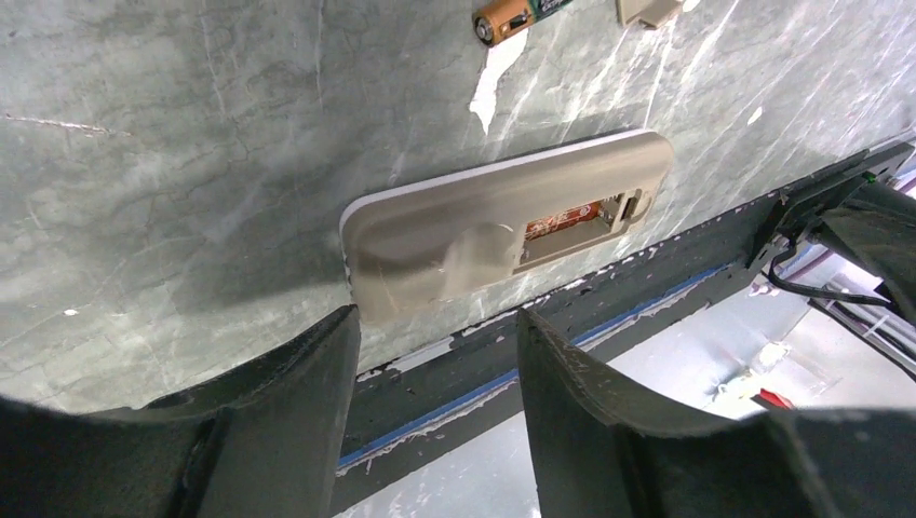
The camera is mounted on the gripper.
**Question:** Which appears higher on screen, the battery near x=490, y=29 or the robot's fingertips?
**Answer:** the battery near x=490, y=29

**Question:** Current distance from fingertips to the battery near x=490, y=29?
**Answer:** 0.084 m

